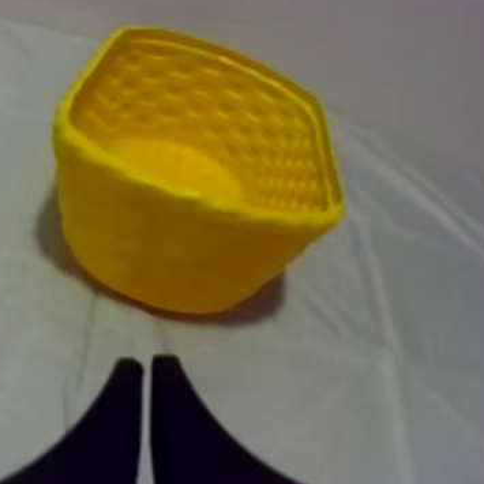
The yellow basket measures 16 cm across.
